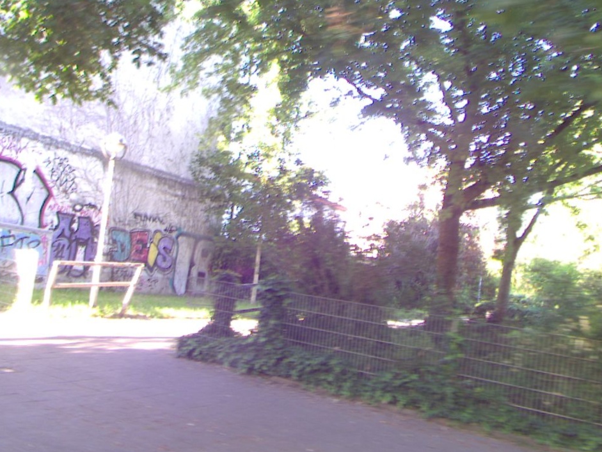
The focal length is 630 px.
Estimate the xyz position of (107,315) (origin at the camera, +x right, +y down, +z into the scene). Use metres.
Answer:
(-3.95, 1.76, 12.62)

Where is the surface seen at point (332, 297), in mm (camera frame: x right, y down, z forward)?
(457, 1005, 9163)

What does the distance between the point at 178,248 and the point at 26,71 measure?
1242 cm

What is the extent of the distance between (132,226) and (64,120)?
3.93m

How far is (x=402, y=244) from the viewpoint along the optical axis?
8869 mm

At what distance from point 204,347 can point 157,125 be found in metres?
13.3

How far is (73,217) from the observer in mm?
18071

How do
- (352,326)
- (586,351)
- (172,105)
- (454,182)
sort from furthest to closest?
1. (172,105)
2. (454,182)
3. (352,326)
4. (586,351)

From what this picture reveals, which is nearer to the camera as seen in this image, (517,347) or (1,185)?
(517,347)

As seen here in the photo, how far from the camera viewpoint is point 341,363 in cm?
794

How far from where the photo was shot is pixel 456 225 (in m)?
14.8

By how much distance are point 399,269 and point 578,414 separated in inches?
117

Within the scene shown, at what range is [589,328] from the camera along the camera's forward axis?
6.68 m

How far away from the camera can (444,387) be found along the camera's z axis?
7224 millimetres

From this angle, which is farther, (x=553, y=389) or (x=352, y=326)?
(x=352, y=326)

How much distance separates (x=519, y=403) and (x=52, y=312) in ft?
28.4

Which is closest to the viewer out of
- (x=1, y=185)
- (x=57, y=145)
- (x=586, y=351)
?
(x=586, y=351)

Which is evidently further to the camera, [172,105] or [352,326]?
[172,105]

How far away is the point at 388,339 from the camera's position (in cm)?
912

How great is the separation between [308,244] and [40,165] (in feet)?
35.7

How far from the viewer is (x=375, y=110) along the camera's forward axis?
17.1ft

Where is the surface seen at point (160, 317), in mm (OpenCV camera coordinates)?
(-3171, 1978, 14042)

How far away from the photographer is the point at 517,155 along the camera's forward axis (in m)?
11.0
